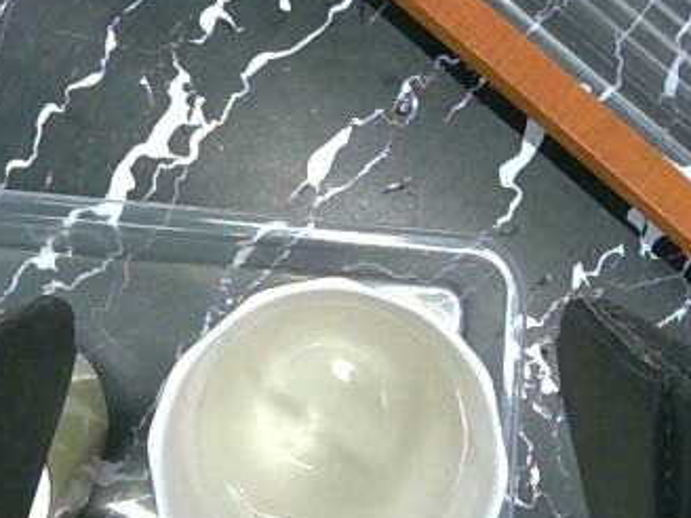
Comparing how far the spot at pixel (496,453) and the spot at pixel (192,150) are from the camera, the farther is the spot at pixel (192,150).
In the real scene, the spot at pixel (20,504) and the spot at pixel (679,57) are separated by 29.0 cm, point to point.
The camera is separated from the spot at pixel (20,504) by 12.6 cm.
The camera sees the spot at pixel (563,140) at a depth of 29.6 cm.
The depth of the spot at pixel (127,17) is 31.1 cm.
